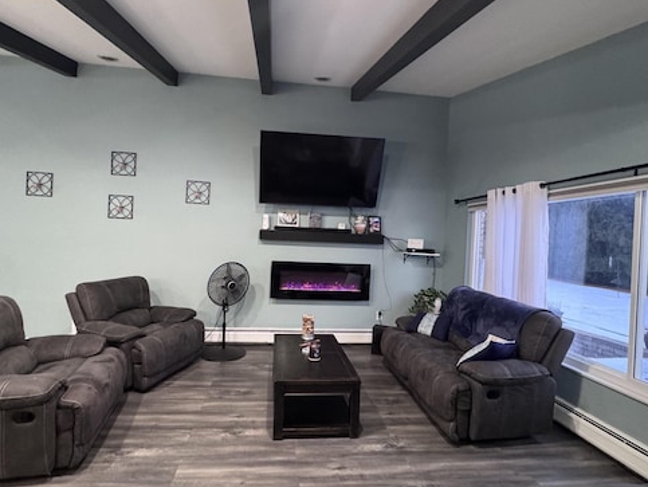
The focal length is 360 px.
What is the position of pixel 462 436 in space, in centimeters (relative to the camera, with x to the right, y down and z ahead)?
(96, 135, 254)

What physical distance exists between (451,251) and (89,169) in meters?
4.55

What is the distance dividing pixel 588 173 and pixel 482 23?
142cm

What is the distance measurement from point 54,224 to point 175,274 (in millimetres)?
1478

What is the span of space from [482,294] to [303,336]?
5.74 feet

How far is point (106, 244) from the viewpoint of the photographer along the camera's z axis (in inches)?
165

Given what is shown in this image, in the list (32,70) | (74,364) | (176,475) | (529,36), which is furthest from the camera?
(32,70)

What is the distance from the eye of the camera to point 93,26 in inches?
108

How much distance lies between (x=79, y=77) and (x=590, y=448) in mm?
6013

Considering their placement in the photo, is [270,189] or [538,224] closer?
[538,224]

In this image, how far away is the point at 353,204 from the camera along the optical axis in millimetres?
4522

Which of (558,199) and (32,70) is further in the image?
(32,70)

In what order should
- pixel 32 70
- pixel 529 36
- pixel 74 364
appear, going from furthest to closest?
pixel 32 70
pixel 529 36
pixel 74 364

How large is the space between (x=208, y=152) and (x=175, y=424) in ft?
9.97

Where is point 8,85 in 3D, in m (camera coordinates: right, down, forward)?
(-3.57, -1.79, 3.91)

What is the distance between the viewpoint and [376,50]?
11.3ft

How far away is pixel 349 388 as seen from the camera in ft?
8.35

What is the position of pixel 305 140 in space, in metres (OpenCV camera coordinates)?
(-0.24, -1.24, 4.30)

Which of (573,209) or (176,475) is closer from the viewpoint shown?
(176,475)

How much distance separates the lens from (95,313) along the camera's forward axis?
324 centimetres

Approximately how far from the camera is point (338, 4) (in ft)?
8.73

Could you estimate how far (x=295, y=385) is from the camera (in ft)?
8.23

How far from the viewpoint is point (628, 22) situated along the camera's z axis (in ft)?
8.44
